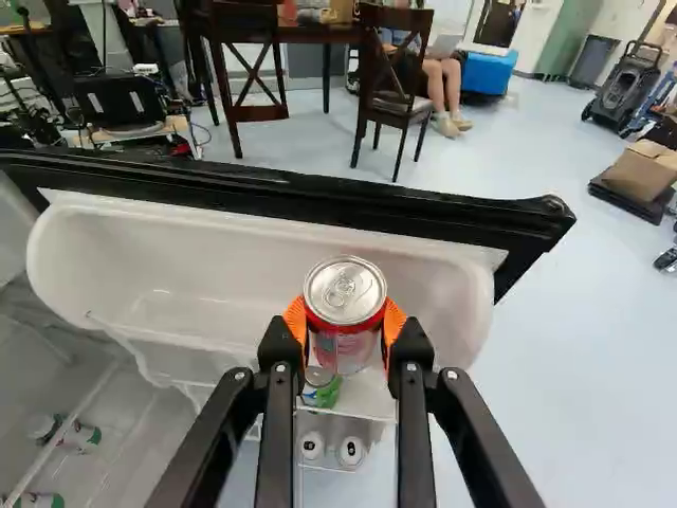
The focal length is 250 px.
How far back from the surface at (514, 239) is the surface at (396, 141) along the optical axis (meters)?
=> 2.11 m.
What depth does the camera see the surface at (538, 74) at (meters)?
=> 5.26 m.
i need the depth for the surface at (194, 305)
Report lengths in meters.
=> 0.28 m.
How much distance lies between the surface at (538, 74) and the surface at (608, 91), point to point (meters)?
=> 3.11 m.
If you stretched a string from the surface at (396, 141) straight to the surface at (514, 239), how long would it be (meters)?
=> 2.40 m.
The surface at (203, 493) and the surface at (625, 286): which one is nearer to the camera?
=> The surface at (203, 493).
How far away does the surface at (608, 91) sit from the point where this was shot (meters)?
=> 2.97 m.
